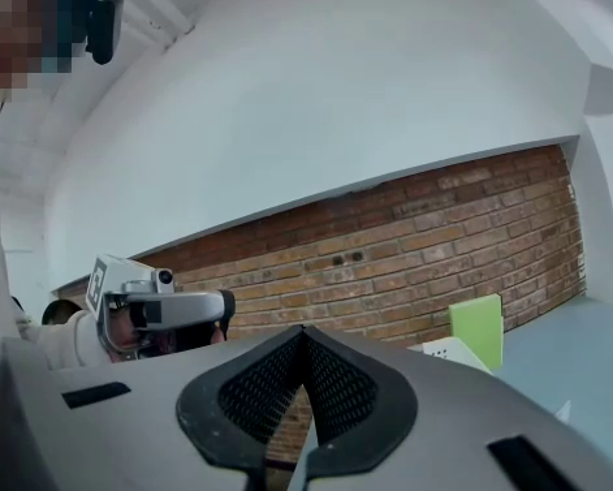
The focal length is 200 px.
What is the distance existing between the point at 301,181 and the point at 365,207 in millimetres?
254

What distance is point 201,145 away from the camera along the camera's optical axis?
2.289 feet

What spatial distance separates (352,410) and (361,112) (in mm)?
697

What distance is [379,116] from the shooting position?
52.5cm

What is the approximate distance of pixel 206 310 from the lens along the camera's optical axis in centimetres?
14.5

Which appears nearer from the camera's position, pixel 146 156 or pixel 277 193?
pixel 277 193

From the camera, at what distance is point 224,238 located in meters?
0.838

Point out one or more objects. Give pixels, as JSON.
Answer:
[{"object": "green board", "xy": [479, 331]}]

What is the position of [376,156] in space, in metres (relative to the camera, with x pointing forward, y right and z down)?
(0.535, 0.211, -0.261)

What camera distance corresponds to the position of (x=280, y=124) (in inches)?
23.88

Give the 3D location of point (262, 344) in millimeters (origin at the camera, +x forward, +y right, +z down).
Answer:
(88, -21, 47)

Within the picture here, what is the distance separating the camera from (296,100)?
1.934 feet

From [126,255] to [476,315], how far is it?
1545mm

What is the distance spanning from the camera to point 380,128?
0.527 meters

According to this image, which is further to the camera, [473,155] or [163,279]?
[473,155]

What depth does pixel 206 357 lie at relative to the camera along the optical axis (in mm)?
73

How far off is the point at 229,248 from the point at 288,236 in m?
0.279

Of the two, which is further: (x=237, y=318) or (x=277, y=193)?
(x=237, y=318)
